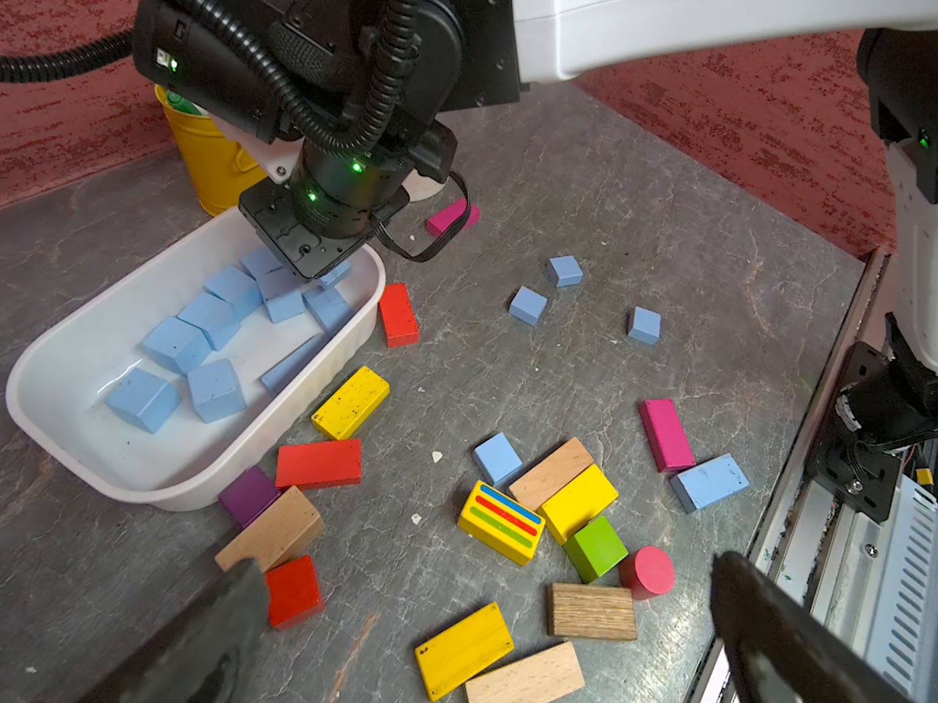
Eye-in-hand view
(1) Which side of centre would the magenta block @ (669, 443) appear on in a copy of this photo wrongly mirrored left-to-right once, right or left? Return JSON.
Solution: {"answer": "left"}
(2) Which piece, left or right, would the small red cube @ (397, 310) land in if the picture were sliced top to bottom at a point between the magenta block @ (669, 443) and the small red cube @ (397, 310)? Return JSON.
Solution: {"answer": "left"}
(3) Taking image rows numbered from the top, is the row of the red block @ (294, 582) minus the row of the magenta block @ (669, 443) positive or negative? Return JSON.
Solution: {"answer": "positive"}
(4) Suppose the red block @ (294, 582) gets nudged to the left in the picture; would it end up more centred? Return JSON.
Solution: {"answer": "no"}
